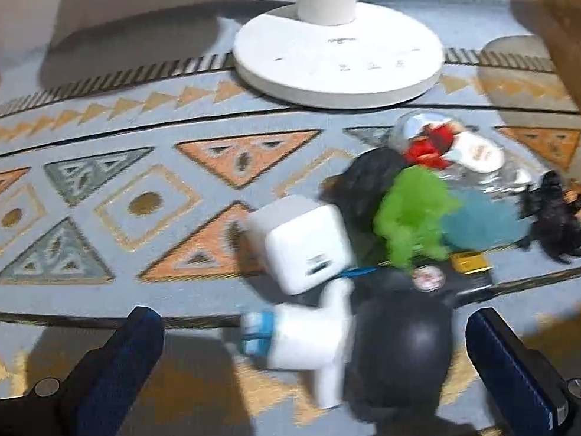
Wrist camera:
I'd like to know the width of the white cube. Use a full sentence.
A gripper closing on the white cube needs an opening of about 32 mm.
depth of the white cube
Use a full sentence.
Seen from the camera, the white cube lies at a depth of 120 mm.
